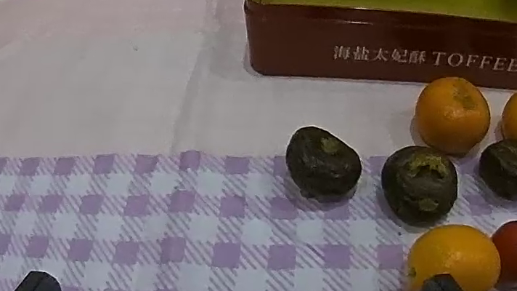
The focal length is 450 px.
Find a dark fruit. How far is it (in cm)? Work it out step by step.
Pixel: (420, 179)
Edges: (418, 146), (418, 225)
Span in pixels = 225 - 146 = 79 px
True span ≈ 3.7 cm
Distance from the camera = focal length × true span / span in pixels = 450 × 3.7 / 79 = 21.1 cm
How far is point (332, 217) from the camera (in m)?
0.21
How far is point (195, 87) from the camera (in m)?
0.28
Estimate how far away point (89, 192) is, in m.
0.24
